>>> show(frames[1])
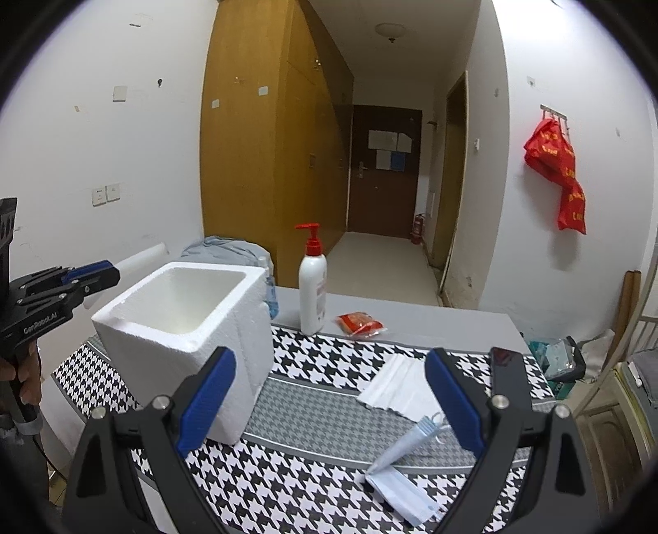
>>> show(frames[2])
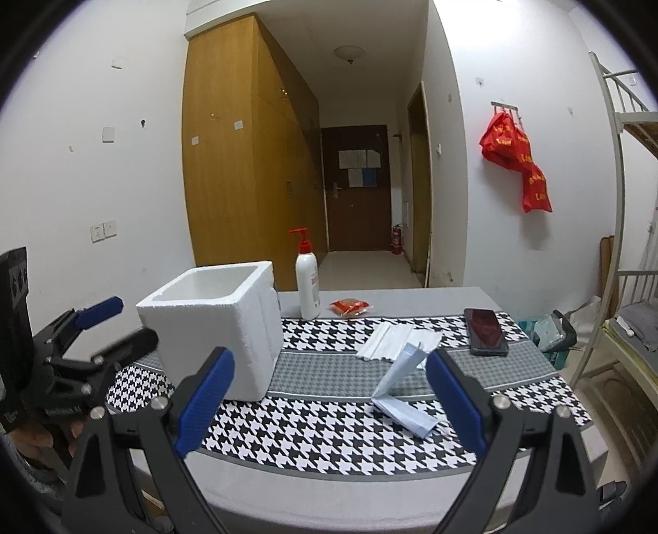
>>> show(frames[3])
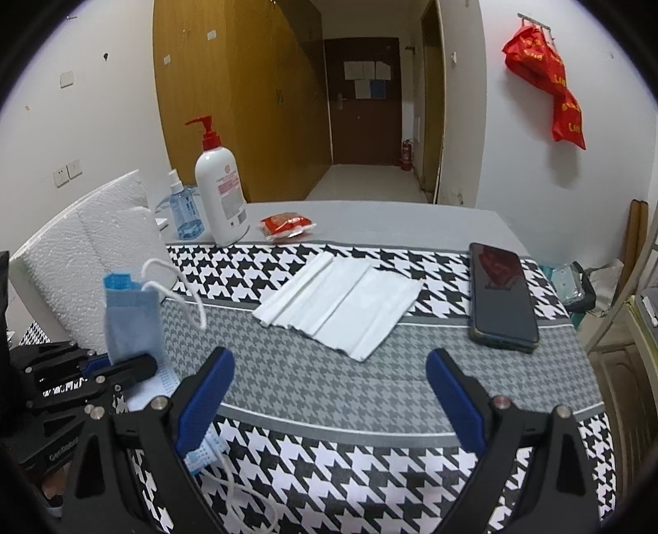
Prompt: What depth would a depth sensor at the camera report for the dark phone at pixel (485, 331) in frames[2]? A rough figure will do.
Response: about 0.4 metres

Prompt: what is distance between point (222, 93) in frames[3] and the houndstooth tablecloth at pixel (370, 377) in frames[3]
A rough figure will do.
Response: about 1.5 metres

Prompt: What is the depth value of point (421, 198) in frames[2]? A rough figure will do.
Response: about 2.6 metres

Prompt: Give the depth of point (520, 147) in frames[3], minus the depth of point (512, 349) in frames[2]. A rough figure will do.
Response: 0.4 metres

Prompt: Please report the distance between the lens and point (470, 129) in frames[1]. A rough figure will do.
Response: about 1.4 metres

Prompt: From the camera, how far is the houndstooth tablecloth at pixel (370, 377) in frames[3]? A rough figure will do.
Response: about 0.2 metres

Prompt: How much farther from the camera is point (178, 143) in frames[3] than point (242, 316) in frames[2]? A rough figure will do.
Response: 0.9 metres

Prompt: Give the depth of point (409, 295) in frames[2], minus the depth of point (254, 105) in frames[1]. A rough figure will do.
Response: -0.6 metres

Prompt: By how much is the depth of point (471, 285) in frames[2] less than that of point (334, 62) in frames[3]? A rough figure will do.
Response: 1.2 metres

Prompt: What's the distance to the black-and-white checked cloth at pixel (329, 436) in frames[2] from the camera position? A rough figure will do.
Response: about 0.3 metres

